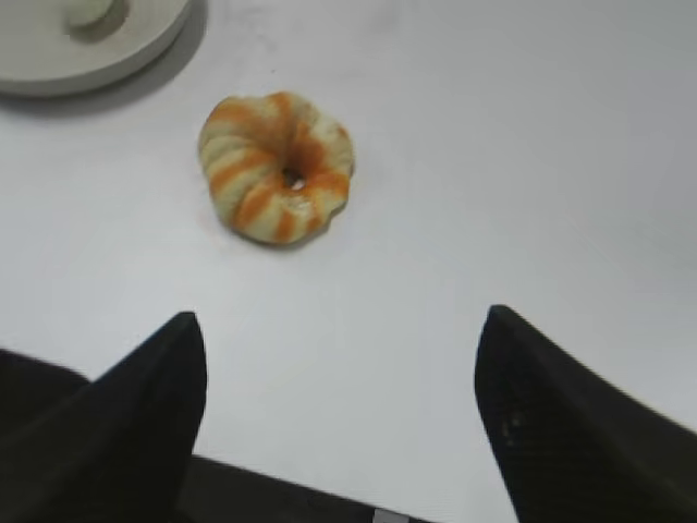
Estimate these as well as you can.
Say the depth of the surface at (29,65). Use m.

Somewhere near 0.392 m.

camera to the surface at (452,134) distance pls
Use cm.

Around 41.6 cm.

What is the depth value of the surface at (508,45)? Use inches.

18.2 in from the camera.

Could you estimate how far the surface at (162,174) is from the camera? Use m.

Depth: 0.376 m.

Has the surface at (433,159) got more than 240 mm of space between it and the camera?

yes

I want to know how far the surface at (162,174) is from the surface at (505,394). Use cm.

Best guess: 32.5 cm.

